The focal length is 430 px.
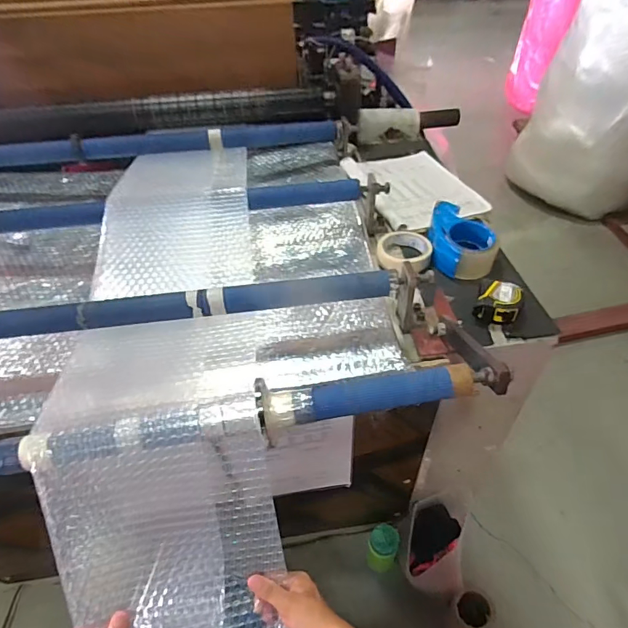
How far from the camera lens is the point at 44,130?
1.070 metres

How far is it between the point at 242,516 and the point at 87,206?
83.0 cm

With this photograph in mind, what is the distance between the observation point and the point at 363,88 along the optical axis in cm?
128.9

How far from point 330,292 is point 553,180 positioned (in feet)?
7.096

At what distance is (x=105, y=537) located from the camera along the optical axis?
0.440 metres

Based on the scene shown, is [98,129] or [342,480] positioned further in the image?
[98,129]

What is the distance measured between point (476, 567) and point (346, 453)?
24.48 inches

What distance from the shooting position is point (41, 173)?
1.086 m

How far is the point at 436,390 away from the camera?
451 millimetres

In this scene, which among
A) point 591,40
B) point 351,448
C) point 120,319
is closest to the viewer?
point 120,319

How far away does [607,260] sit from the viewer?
85.15 inches

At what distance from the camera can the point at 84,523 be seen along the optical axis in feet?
1.421

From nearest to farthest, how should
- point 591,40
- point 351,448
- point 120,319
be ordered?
point 120,319 → point 351,448 → point 591,40

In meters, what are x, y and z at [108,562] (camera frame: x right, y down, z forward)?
(-0.223, 0.272, 0.442)

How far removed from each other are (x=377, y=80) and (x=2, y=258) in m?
0.957

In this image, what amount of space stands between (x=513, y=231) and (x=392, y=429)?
7.399 feet

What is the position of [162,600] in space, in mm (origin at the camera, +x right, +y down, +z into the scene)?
(-165, 314, 434)

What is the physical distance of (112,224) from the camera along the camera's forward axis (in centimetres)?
72.0

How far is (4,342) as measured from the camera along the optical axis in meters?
0.681

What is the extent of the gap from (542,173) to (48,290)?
2.359 m

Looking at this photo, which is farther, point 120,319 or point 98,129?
point 98,129

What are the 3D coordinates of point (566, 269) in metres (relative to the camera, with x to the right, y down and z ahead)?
(1.402, -0.224, 2.365)

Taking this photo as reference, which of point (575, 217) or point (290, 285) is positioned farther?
point (575, 217)
